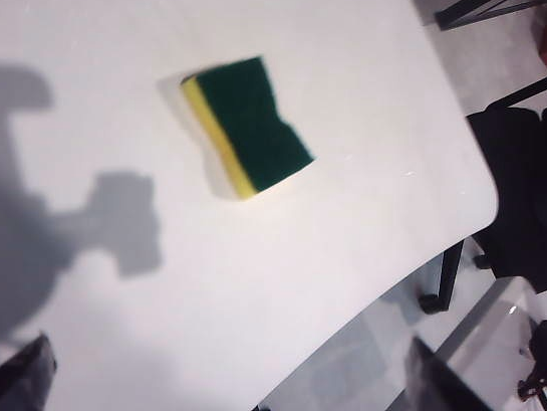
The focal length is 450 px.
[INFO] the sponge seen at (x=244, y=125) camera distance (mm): 363
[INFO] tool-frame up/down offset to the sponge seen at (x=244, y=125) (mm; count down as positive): 65
